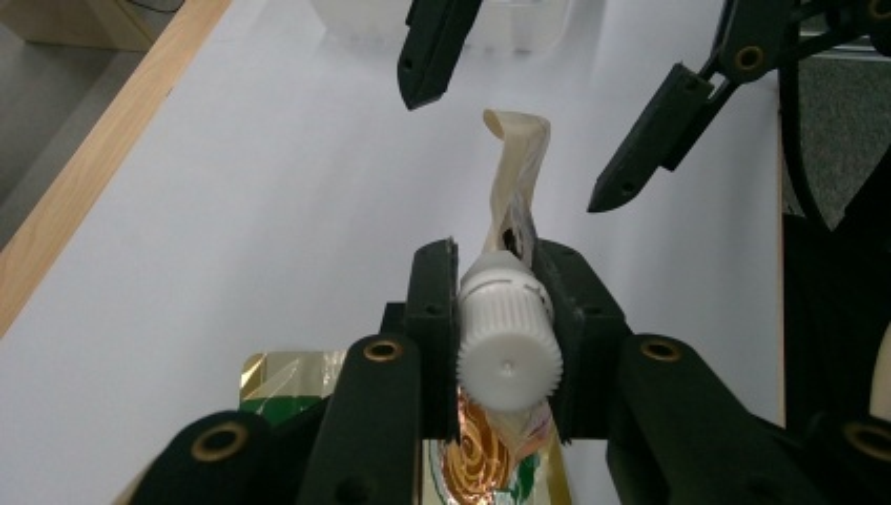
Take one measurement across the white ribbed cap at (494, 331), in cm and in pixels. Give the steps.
Physical size: about 1.6 cm
Edges: (463, 331), (551, 331)
Size in the image = 551 - 463 = 88 px
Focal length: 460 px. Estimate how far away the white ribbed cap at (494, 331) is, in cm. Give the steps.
Distance = focal length * physical size / size in the image = 460 * 1.6 / 88 = 8.4 cm
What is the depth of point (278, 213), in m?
0.337
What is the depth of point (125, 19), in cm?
135.4
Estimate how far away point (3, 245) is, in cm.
118.3
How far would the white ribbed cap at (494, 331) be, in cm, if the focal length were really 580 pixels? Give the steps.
Distance = focal length * physical size / size in the image = 580 * 1.6 / 88 = 10.5 cm
